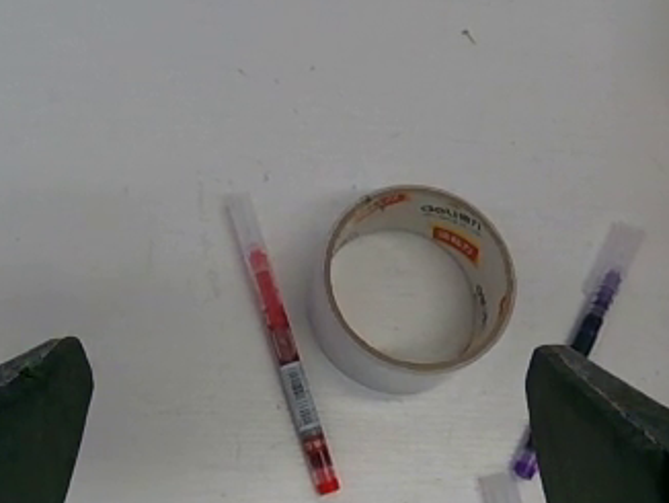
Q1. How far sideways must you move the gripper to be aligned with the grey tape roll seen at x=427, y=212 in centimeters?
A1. Right: 4.7 cm

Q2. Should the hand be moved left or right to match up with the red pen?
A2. Left

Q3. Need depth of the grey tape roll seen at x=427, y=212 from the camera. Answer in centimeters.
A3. 36.8 cm

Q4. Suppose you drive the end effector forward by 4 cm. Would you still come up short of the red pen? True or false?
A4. True

